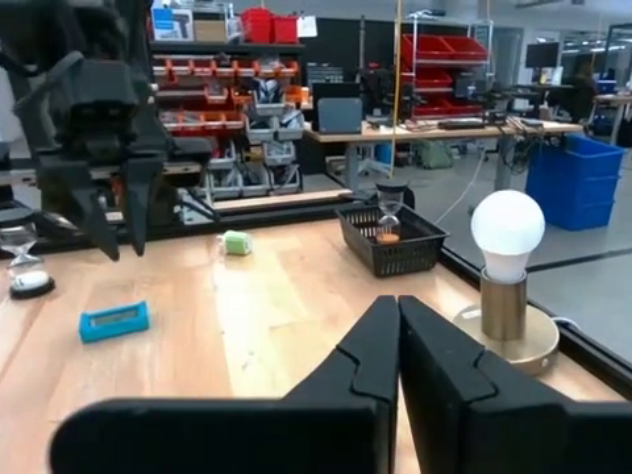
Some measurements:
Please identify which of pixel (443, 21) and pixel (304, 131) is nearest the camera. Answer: Pixel (304, 131)
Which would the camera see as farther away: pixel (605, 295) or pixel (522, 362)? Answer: Pixel (605, 295)
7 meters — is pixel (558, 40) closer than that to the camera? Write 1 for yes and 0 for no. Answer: 1
